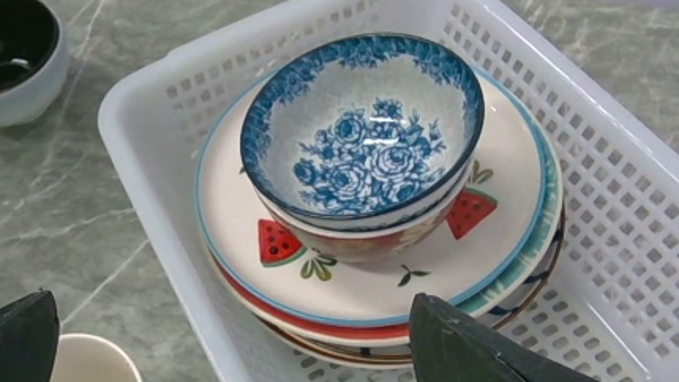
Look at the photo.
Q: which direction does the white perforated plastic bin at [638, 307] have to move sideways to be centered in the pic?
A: Left
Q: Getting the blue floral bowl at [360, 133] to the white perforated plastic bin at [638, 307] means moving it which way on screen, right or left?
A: Right
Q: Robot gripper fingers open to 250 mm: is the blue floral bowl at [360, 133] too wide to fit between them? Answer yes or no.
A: No
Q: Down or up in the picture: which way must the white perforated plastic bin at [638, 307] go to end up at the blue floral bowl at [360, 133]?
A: Up
